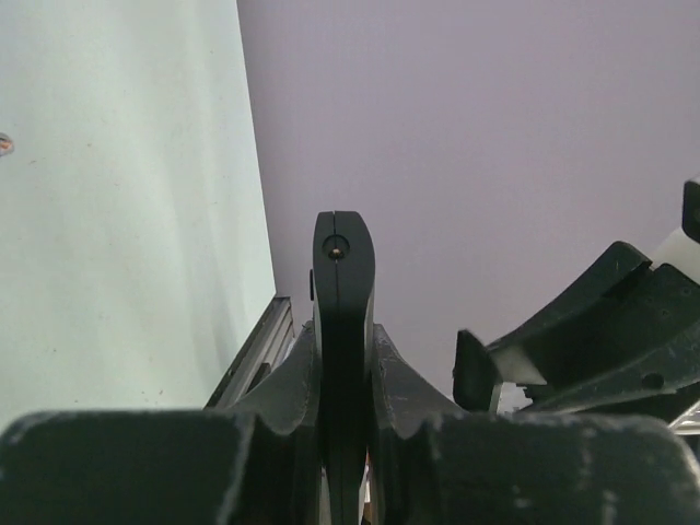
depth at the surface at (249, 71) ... 671 millimetres.
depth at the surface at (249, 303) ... 562 millimetres.
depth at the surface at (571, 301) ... 241 millimetres.
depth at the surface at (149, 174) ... 326 millimetres.
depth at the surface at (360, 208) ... 740 millimetres.
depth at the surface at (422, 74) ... 673 millimetres.
